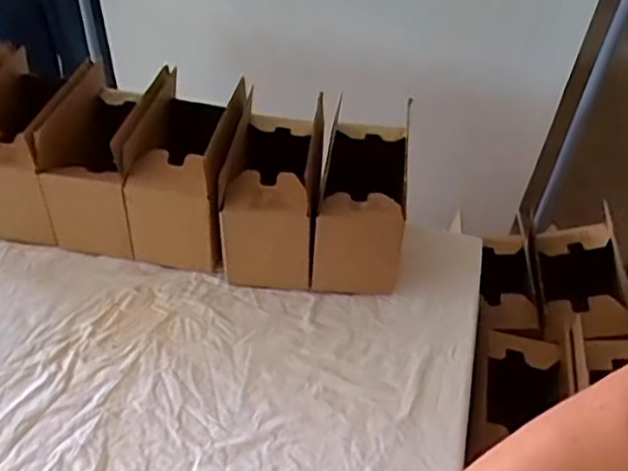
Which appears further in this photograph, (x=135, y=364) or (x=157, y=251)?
(x=157, y=251)

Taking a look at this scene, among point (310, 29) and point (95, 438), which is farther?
point (310, 29)

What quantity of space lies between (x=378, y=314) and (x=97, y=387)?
34.9 cm

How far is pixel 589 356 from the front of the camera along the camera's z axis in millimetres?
857

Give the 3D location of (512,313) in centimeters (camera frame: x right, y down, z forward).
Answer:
(29.1, 11.5, 96.8)

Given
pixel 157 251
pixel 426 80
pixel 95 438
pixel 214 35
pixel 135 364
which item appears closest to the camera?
pixel 95 438

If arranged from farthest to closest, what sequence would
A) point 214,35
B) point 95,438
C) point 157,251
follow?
point 214,35 → point 157,251 → point 95,438

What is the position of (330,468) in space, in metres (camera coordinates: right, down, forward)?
(0.017, 0.243, 0.688)

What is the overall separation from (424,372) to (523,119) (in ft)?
1.664

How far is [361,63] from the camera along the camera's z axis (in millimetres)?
1092

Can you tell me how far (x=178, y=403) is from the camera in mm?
738

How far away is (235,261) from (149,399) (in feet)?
0.652

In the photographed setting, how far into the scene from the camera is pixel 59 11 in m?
1.515

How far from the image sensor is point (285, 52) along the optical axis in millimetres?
1228

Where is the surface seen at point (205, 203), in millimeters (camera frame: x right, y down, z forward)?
(-129, -39, 788)

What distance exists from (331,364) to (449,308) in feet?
0.582

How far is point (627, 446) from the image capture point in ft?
1.081

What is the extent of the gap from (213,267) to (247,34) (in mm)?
573

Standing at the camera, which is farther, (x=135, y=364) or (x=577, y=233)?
(x=577, y=233)

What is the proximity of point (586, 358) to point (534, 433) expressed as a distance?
0.547m

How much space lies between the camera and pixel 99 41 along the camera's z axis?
1.304m

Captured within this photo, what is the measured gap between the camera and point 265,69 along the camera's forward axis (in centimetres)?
130.7

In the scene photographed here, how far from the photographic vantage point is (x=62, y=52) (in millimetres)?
1574
